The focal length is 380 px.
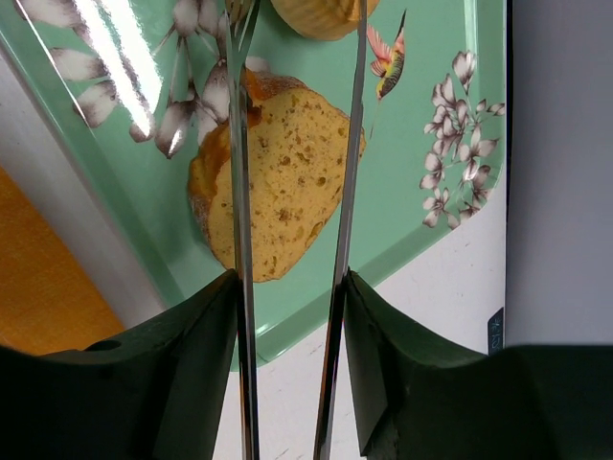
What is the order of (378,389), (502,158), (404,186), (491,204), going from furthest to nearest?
(491,204)
(502,158)
(404,186)
(378,389)

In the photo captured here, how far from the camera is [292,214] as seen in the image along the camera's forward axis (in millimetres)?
219

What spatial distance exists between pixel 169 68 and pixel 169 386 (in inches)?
6.33

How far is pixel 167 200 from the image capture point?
0.202 meters

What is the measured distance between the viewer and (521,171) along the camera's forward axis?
15.68 inches

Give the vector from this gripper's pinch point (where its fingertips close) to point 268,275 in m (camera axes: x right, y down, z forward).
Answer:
(-0.016, 0.007, 0.075)

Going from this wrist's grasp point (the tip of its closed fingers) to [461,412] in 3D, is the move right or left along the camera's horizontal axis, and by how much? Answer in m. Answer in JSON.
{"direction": "right", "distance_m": 0.025}

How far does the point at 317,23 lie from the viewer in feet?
0.613

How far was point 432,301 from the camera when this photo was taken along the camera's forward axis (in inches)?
15.14

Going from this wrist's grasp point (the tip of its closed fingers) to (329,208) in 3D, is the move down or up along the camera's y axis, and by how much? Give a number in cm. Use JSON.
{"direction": "up", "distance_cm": 3.3}

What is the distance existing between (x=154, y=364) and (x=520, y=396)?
57mm

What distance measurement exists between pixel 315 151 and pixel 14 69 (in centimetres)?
14.1

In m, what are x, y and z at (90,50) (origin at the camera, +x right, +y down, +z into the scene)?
(-0.095, -0.081, 0.163)

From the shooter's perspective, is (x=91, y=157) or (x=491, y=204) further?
(x=491, y=204)

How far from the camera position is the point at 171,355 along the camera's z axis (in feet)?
0.243

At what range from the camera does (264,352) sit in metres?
0.262

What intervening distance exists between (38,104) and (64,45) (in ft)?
0.091

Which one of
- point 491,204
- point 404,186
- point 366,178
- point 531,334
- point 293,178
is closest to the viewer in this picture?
point 293,178

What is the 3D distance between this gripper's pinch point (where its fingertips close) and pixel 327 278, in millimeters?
139

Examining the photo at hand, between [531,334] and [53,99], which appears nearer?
[53,99]

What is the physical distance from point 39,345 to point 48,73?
0.425 ft

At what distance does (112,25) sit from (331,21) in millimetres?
102

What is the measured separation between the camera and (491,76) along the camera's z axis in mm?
305

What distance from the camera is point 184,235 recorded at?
0.213 m

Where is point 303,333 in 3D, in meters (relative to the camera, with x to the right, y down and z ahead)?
(-0.003, 0.071, 0.271)

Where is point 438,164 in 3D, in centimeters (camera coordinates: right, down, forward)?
(11.0, -6.0, 31.4)
